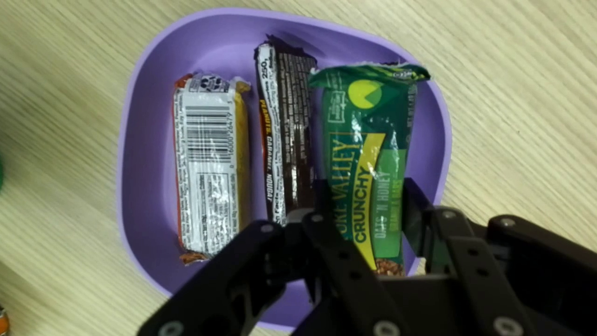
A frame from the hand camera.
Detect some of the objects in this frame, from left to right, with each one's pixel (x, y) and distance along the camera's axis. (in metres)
1. purple plastic bin: [222, 41], 0.202 m
2. brown candy bar: [283, 70], 0.179 m
3. green object: [367, 110], 0.146 m

